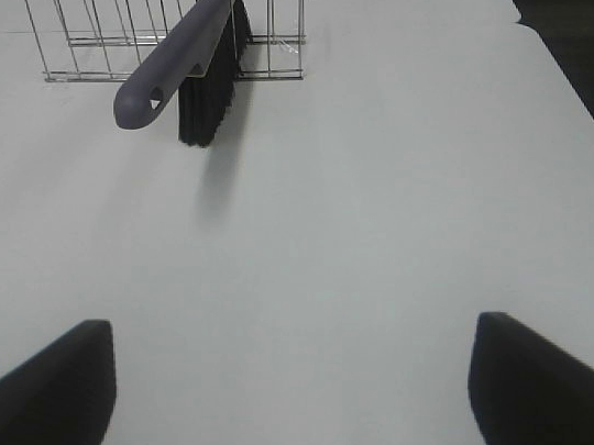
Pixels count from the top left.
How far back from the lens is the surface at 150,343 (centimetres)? 40.9 cm
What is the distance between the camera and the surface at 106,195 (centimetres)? 51.5 cm
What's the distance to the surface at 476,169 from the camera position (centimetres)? 53.3 cm
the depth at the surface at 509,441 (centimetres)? 10.5 cm
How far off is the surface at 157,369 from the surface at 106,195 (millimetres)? 194 mm
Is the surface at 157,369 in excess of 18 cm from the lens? yes
